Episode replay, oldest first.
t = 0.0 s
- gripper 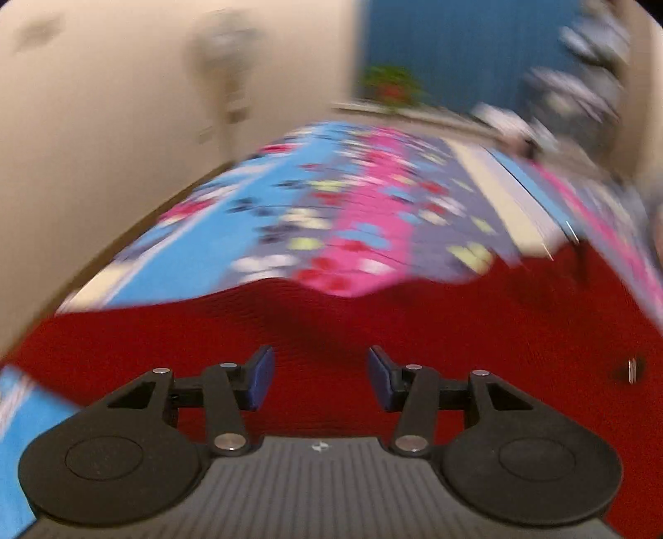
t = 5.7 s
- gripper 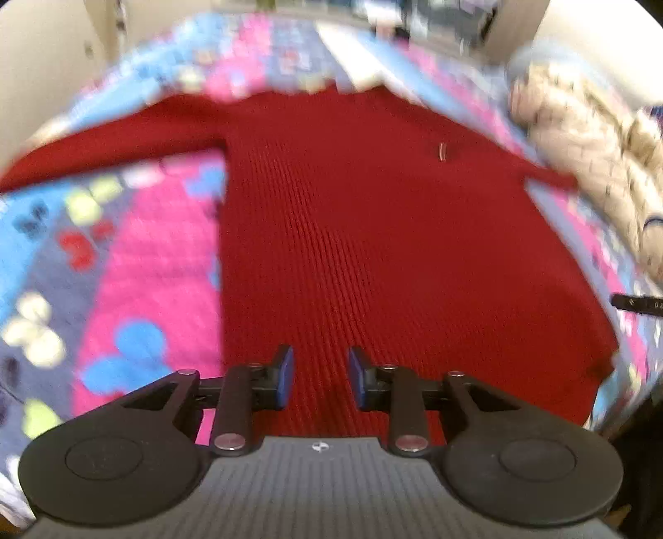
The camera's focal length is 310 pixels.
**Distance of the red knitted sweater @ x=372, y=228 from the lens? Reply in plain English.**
29 cm.

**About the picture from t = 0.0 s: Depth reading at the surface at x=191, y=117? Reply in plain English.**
Approximately 147 cm.

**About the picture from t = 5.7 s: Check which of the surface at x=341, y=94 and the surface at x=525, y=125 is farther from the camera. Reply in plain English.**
I'd go with the surface at x=525, y=125.

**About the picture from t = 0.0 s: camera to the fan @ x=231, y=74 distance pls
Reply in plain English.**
141 cm from the camera.

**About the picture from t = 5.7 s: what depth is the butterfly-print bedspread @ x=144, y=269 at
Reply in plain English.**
Somewhere near 22 cm.

